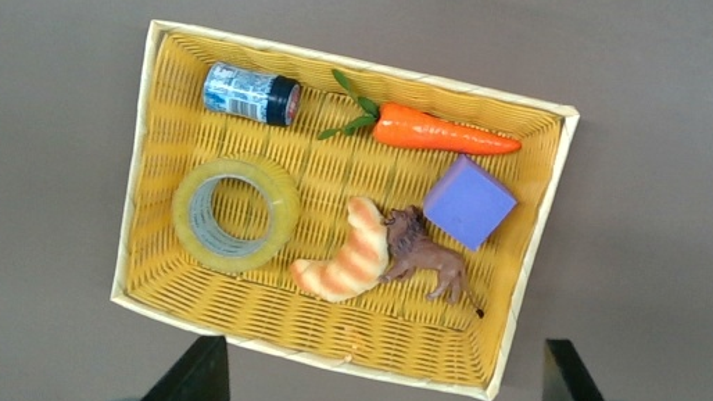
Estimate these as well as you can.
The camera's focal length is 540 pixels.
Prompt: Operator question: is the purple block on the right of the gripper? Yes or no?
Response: Yes

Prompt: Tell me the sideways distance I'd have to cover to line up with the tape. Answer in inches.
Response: Left by 6.9 inches

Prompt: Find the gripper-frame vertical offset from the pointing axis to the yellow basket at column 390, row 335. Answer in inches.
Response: Down by 6.6 inches

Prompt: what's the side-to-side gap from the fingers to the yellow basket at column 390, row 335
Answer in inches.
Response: Left by 0.9 inches

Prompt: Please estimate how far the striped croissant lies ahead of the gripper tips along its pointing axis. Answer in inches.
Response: 14.2 inches

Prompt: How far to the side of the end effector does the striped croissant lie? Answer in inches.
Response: Left by 2.7 inches

